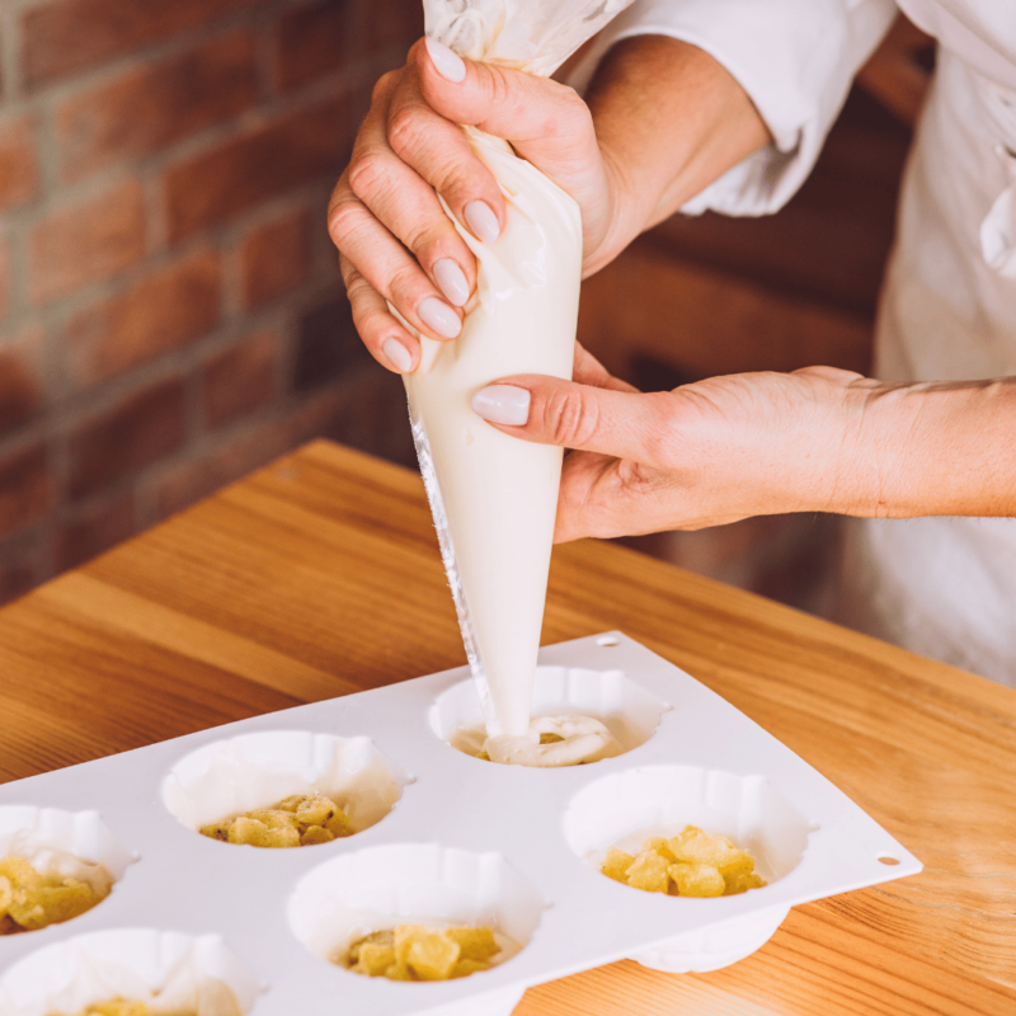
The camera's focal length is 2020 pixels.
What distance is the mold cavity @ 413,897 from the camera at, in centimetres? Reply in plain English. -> Around 57 centimeters.
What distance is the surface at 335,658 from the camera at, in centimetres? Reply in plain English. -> Around 69 centimeters.
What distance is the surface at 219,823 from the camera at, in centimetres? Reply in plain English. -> Around 60 centimeters.
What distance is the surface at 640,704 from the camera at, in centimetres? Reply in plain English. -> Around 65 centimeters.
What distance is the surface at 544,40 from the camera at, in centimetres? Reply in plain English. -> Around 58 centimeters.
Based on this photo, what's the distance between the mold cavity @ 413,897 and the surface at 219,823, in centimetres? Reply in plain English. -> Estimated: 7 centimeters.
